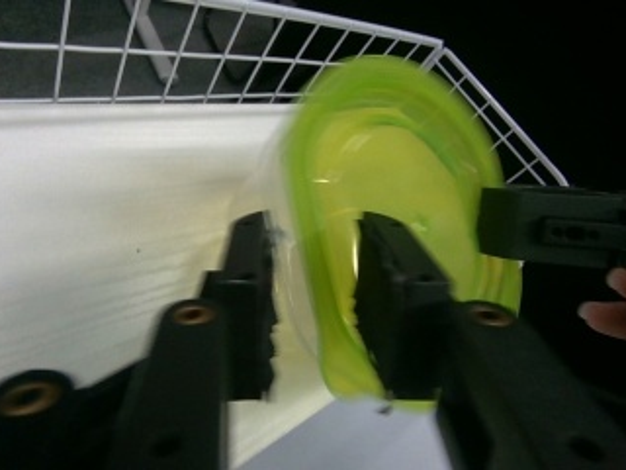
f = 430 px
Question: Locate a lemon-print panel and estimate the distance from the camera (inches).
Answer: I can't tell, because I don't see any lemon-print panel.

Question: Where in the image do you see the tub, and how far from the camera (in inches)?
Answer: x=409, y=147, 6.5 inches

